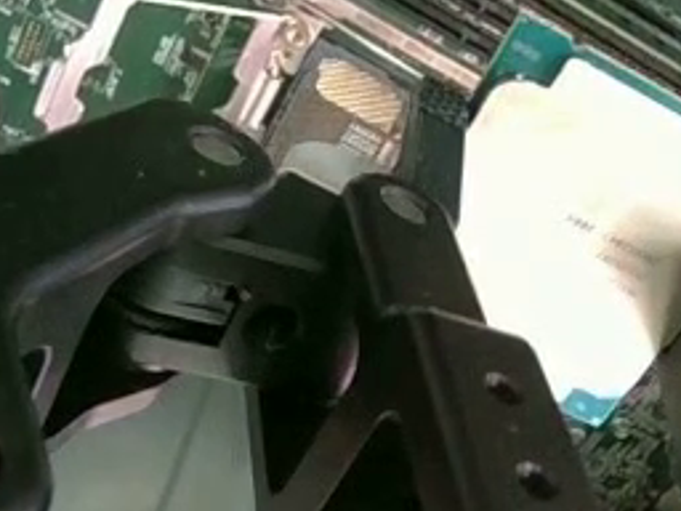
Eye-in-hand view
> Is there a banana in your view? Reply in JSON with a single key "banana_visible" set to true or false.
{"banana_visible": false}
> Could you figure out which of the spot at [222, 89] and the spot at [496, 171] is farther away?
the spot at [222, 89]
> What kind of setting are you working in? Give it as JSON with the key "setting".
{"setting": "over computer circuit boards with electronic components"}
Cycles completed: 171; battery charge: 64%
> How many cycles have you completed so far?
I have completed 171 cycles.
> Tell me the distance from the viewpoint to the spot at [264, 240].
about 11.0 cm
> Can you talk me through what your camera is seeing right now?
I'm looking past the black linkages of a gripper at green circuit boards packed with electronic parts. On the right is a bright, shiny metal plate on a teal base, which looks like a processor. Dark slots run along the top of the view.
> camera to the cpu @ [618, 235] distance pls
about 14.5 cm
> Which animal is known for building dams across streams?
The beaver.
